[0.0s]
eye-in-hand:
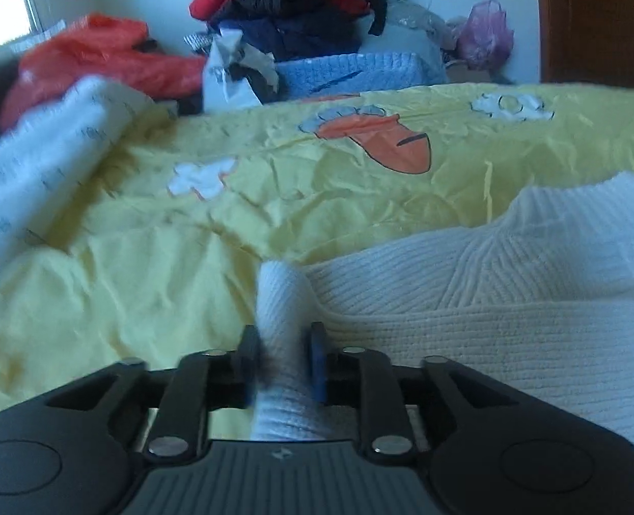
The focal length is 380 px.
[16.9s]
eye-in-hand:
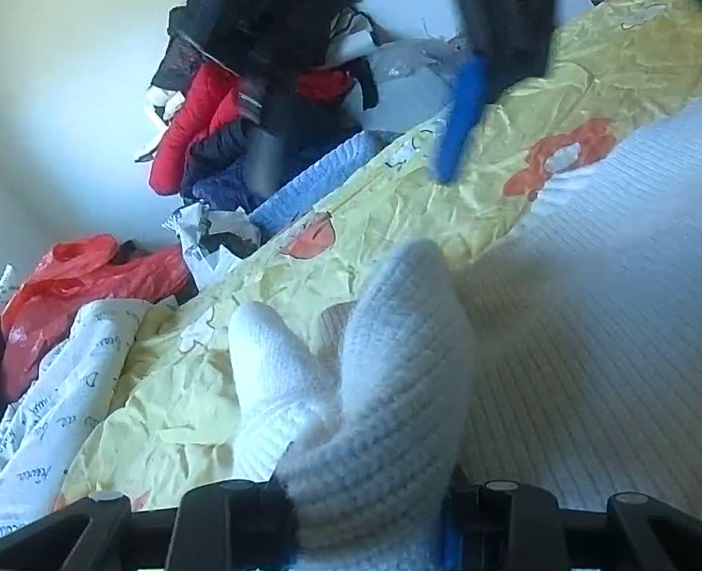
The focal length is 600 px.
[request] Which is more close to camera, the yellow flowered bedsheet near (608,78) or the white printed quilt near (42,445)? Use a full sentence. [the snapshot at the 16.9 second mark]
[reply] Between the yellow flowered bedsheet near (608,78) and the white printed quilt near (42,445), the one that comes first in depth is the yellow flowered bedsheet.
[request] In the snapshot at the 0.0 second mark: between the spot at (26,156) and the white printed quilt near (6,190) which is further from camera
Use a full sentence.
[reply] Between the spot at (26,156) and the white printed quilt near (6,190), the more distant from the lens is the spot at (26,156).
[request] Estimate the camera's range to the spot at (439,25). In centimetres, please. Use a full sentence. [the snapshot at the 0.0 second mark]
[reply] The spot at (439,25) has a depth from the camera of 138.7 centimeters.
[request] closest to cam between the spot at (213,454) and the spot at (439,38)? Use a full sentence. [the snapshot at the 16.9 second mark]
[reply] Weighing the spot at (213,454) against the spot at (439,38) for camera distance, the nearer is the spot at (213,454).
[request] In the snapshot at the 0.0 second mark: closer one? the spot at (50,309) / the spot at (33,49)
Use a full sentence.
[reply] Depth-wise, of the spot at (50,309) and the spot at (33,49), the nearer is the spot at (50,309).
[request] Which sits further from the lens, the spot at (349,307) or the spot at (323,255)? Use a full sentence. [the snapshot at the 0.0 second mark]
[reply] When the spot at (323,255) and the spot at (349,307) are compared by camera distance, the farther is the spot at (323,255).
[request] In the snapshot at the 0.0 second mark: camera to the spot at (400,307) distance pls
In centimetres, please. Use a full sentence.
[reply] The spot at (400,307) appears at a camera distance of 16.3 centimeters.
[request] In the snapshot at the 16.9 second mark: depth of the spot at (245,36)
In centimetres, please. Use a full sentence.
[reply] The distance from the camera to the spot at (245,36) comes out to 16.8 centimeters.
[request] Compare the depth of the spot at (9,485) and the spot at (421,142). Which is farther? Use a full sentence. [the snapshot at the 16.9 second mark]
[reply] Of the spot at (9,485) and the spot at (421,142), the camera is farther from the spot at (421,142).
